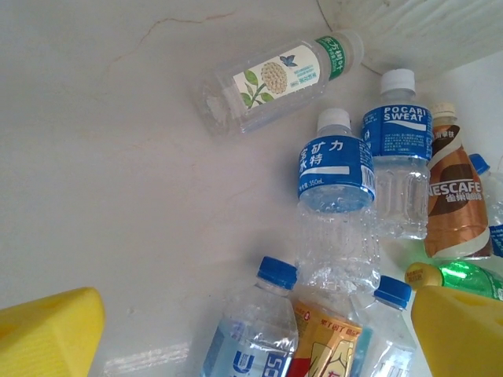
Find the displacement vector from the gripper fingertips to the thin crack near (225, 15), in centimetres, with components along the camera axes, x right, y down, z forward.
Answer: (-2.6, -19.8, 19.5)
